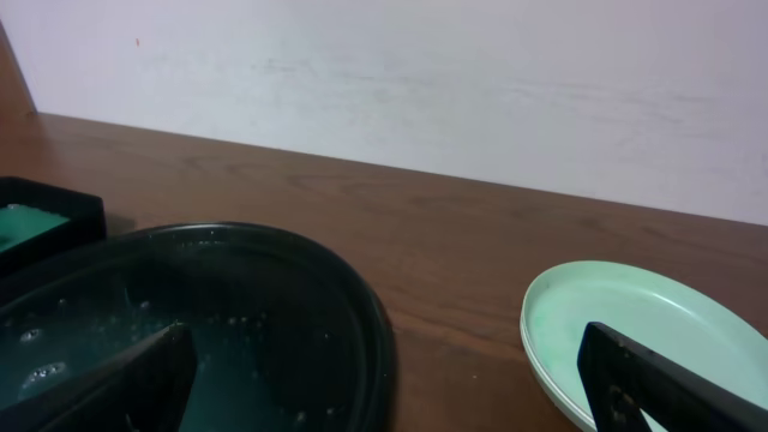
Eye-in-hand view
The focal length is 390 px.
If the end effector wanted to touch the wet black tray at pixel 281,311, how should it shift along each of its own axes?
8.8cm left / 14.8cm down / 20.3cm forward
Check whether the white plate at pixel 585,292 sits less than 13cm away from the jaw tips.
nope
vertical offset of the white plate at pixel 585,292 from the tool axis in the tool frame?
13.6cm down
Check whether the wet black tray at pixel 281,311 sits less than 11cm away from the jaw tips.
nope
